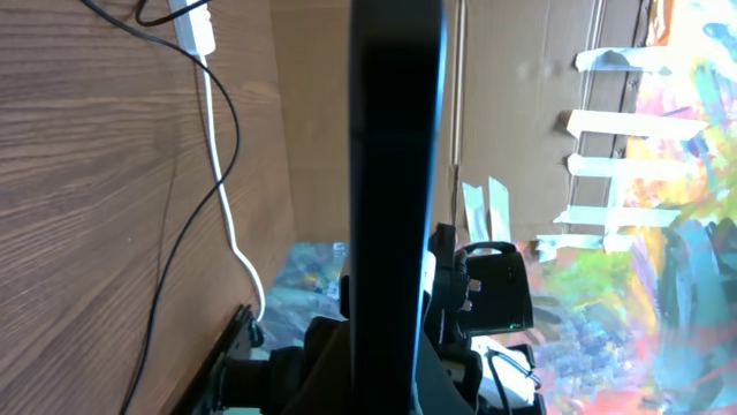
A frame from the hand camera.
Operator: Tell me the distance from the viewpoint to the point at (37,103). (in m) Roughly is fine.
Robot: It's about 0.29 m away.
Operator: depth of the point at (76,384)
(in m) Roughly is fine.
Robot: About 0.32 m.
Operator: Need the closer of the point at (274,300) and the point at (562,172) to the camera.
Robot: Closer: the point at (562,172)
Operator: Tell me how far into the scene the point at (496,118) sits, measured from the camera. (in m) Roughly is fine.
Robot: Somewhere near 0.92 m.
